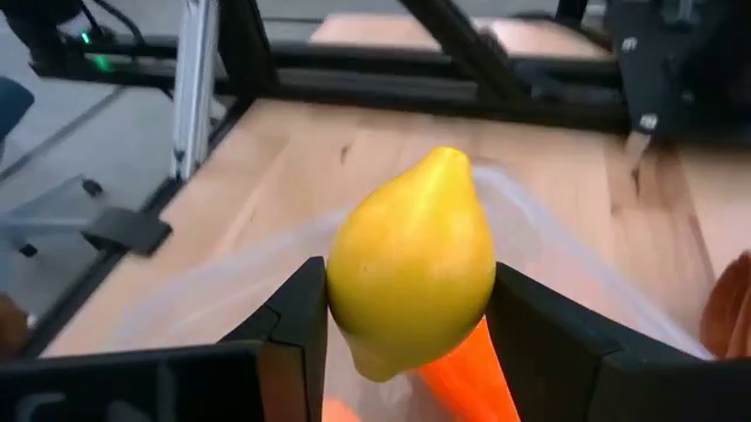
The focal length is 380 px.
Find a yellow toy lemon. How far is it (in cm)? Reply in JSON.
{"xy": [411, 270], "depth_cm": 8.2}
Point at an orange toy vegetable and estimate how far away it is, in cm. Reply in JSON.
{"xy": [465, 380], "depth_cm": 14.2}
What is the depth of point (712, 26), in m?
0.24
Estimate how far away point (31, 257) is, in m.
1.28
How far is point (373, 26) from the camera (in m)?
0.43
